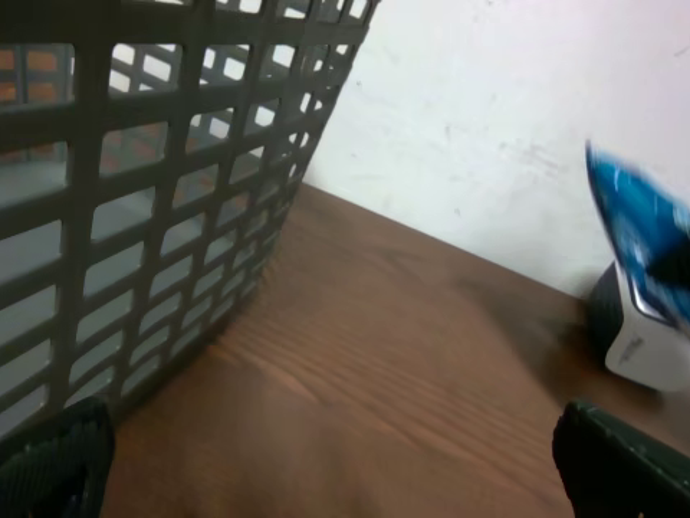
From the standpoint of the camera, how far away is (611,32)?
47.8 cm

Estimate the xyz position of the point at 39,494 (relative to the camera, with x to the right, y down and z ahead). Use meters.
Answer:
(-0.052, 0.040, 0.076)

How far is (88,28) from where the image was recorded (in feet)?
0.319

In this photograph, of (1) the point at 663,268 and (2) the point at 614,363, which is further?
(2) the point at 614,363

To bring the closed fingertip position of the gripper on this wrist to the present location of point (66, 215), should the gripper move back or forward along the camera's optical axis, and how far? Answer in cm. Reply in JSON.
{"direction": "forward", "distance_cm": 2.6}

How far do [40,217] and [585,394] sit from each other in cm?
46.3

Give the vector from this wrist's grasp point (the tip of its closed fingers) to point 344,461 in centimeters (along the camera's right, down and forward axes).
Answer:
(0.3, 9.3, 19.6)

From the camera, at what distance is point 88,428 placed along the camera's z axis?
90 millimetres

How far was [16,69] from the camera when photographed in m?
0.329

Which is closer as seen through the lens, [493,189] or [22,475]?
[22,475]

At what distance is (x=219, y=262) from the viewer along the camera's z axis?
241 millimetres

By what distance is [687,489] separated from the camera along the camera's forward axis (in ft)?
0.202

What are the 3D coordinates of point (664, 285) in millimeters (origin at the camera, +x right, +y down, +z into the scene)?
(186, 16, 275)

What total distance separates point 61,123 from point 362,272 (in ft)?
1.293

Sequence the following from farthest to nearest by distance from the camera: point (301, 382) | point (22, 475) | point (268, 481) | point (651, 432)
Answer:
point (651, 432) > point (301, 382) > point (268, 481) > point (22, 475)

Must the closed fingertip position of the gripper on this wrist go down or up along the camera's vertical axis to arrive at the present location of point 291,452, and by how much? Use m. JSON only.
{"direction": "down", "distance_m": 0.084}

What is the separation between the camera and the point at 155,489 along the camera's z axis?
0.776 feet

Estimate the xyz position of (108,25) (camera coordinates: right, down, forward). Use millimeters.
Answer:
(-52, -52, 101)

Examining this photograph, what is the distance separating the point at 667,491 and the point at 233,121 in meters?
0.162

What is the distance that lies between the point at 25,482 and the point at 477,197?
1.871 ft

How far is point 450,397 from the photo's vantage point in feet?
1.226

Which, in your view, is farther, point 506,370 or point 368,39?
point 368,39

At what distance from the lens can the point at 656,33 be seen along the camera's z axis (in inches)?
18.51

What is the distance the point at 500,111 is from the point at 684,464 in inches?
20.71

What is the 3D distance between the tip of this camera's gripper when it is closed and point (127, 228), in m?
0.097

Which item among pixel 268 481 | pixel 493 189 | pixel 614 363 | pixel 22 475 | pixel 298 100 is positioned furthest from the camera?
pixel 493 189

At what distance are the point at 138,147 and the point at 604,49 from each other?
467 millimetres
